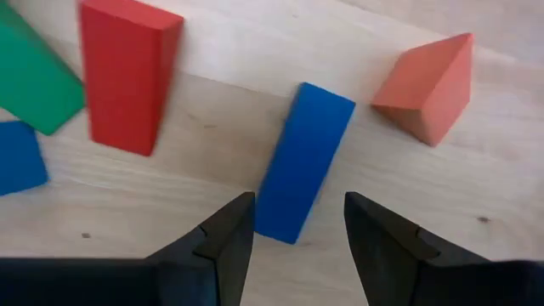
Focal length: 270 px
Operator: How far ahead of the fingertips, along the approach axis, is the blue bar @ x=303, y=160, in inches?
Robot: 0.7 inches
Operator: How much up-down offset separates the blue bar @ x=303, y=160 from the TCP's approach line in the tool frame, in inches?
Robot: up by 0.4 inches
